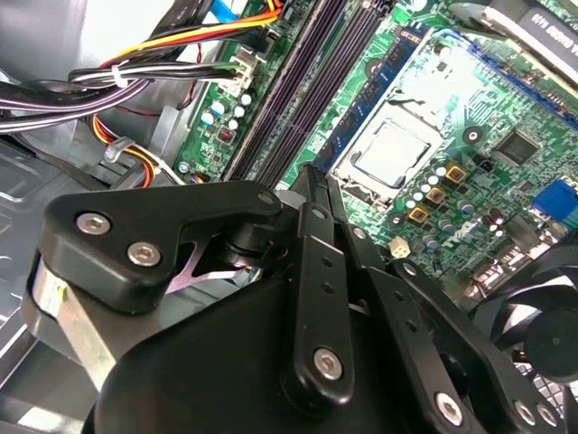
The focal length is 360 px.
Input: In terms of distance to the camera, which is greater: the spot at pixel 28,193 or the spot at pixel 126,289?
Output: spot at pixel 28,193
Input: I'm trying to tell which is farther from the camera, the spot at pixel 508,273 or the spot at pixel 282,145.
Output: spot at pixel 508,273
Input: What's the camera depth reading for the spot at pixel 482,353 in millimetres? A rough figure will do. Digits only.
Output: 96
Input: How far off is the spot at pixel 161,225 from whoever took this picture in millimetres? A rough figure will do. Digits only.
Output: 84
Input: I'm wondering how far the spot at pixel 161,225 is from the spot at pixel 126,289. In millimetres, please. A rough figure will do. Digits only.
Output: 19
